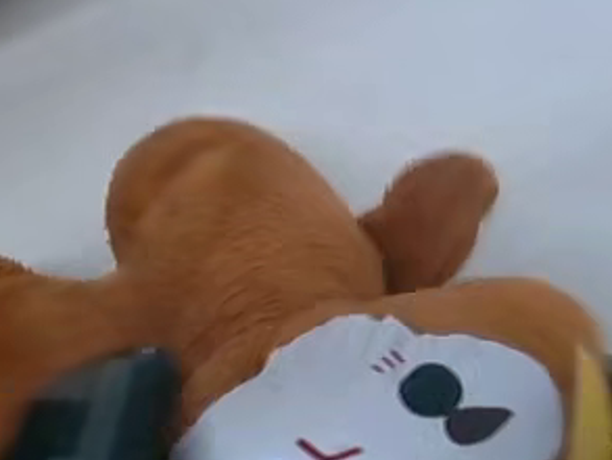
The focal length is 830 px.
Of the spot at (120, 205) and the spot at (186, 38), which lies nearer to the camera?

the spot at (120, 205)

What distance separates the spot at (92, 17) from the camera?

about 185 mm

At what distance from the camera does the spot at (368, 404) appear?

about 81 mm

